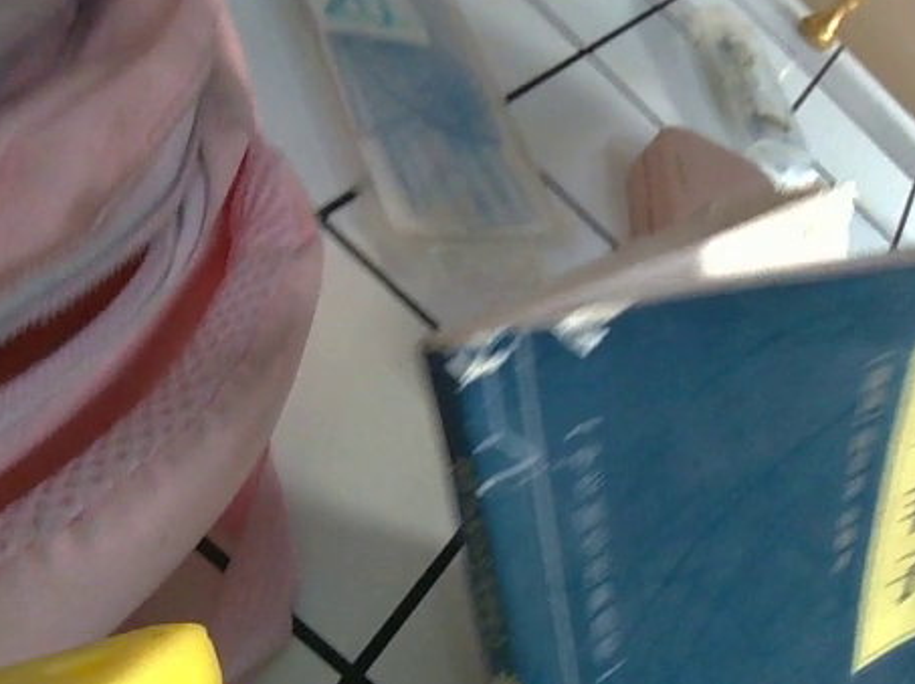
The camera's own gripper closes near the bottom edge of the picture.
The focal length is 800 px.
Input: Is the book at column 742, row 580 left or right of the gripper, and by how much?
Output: Right 3.0 centimeters.
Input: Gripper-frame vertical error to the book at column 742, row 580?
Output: Down 3.0 centimeters.
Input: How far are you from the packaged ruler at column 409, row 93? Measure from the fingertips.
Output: ~25.8 centimeters.
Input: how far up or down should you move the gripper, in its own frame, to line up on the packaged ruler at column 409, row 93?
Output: Up 3.5 centimeters.
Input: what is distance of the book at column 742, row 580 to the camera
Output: ~15.2 centimeters.
